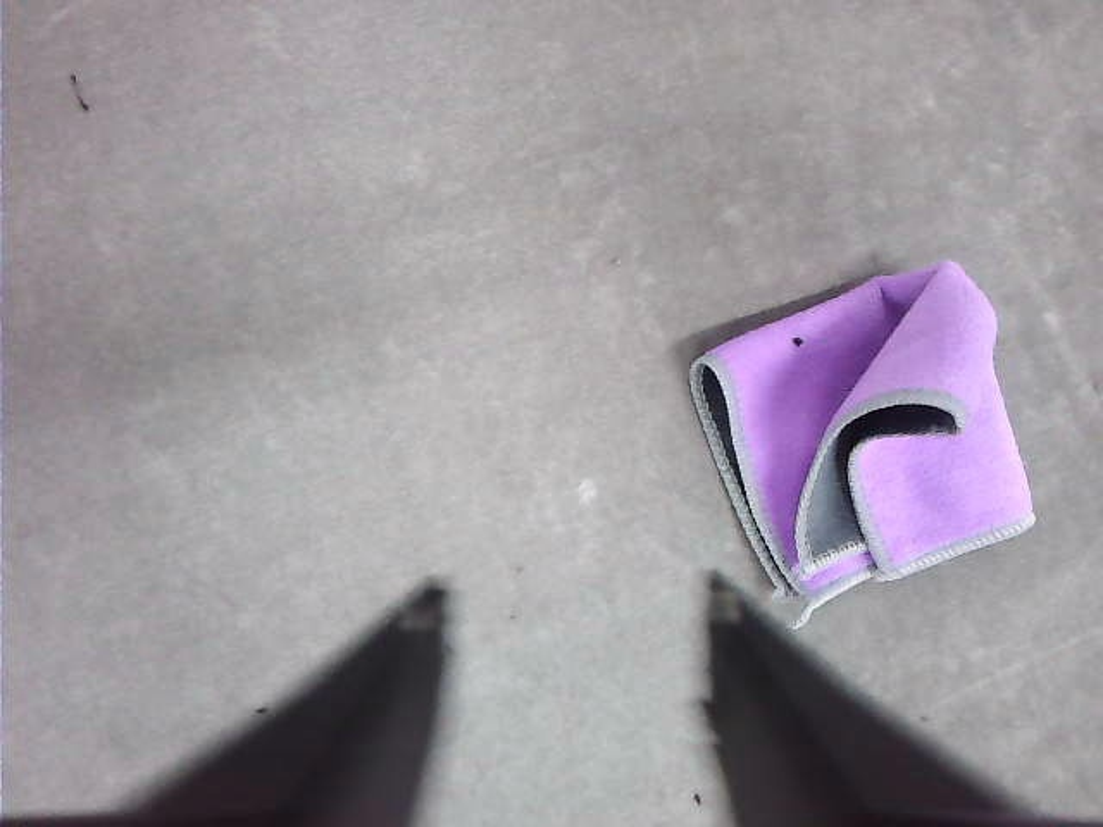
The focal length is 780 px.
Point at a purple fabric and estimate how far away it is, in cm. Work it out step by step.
Position in the image: (867, 455)
Edge pixels: (727, 485), (999, 386)
Apparent size = sqrt((999 - 727)^2 + (485 - 386)^2) = 289 px
Actual size ≈ 13.6 cm
Distance from the camera = focal length * actual size / apparent size = 780 * 13.6 / 289 = 36.7 cm
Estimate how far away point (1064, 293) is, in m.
0.397
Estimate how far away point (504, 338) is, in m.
0.338
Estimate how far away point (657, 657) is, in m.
0.339
